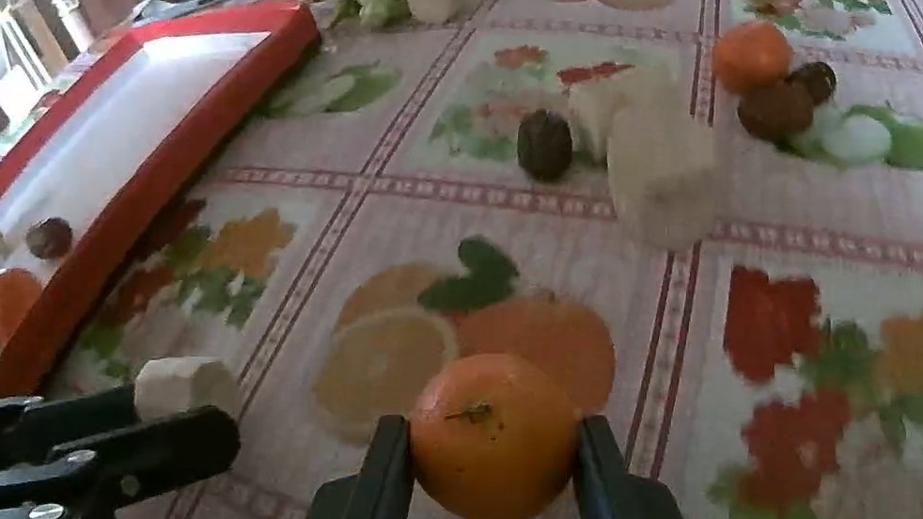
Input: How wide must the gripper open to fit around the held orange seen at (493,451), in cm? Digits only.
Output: 3.4
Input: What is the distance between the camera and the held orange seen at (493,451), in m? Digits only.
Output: 0.103
